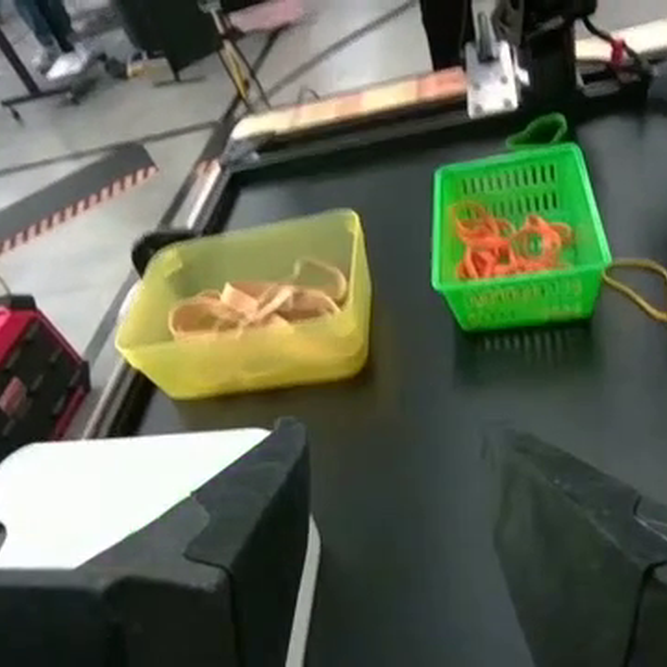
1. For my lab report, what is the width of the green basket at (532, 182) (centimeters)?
A gripper closing on the green basket at (532, 182) needs an opening of about 11 centimeters.
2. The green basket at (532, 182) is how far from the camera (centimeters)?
The distance between the lens and the green basket at (532, 182) is 49 centimeters.
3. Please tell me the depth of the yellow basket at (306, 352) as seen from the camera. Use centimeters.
The distance between the lens and the yellow basket at (306, 352) is 43 centimeters.
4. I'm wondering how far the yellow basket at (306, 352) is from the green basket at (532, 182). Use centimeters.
The 3D distance between the green basket at (532, 182) and the yellow basket at (306, 352) comes to 24 centimeters.
